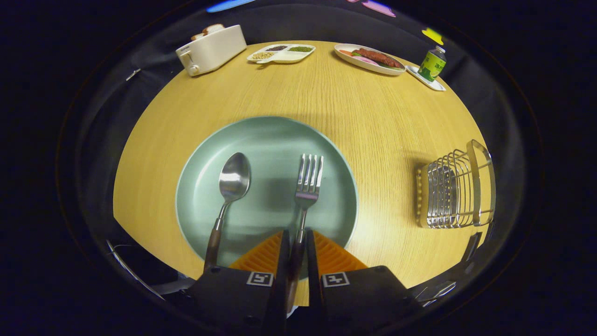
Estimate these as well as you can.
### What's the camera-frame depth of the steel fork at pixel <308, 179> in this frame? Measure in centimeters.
16.4 cm.

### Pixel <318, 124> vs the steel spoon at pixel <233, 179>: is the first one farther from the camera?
Yes

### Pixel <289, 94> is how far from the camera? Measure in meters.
That's 0.223 m.

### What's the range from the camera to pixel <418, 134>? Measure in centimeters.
Roughly 19.0 cm from the viewpoint.

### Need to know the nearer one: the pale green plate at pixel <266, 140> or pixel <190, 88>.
The pale green plate at pixel <266, 140> is nearer.

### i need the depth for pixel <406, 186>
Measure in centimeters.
It's about 16.5 cm away.

